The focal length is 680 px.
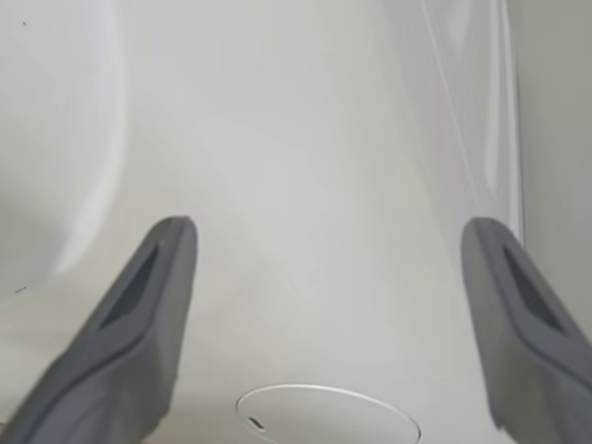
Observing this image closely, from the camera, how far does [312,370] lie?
0.34 meters

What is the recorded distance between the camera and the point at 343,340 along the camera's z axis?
31.2 cm

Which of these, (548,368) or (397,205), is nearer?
(548,368)

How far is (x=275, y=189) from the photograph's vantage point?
0.24 meters

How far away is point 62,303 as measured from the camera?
0.34 meters

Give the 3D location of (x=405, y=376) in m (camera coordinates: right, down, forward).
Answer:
(0.051, 0.072, 0.327)

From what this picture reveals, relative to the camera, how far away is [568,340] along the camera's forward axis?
0.08 metres

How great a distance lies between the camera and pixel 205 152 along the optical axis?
0.23 m

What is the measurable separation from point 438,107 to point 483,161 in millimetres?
91

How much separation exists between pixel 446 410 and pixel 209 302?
0.436 ft

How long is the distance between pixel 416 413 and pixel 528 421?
0.930 ft

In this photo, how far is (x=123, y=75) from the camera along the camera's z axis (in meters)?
0.21

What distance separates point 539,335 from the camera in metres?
0.08

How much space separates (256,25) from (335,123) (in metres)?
0.04

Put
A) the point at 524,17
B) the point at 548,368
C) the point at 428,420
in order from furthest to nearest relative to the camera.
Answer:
the point at 524,17, the point at 428,420, the point at 548,368

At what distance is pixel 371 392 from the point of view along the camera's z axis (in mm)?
348

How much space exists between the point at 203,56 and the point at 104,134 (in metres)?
0.07

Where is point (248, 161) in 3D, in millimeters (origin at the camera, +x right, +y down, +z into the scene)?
(-17, -20, 229)

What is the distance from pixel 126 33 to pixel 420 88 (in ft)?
0.30

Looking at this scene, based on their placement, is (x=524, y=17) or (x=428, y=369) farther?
(x=524, y=17)

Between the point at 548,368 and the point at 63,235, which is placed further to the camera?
the point at 63,235

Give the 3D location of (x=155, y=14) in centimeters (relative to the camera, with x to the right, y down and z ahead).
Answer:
(-4.1, -5.9, 18.7)

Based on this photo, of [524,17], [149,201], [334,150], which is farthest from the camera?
[524,17]
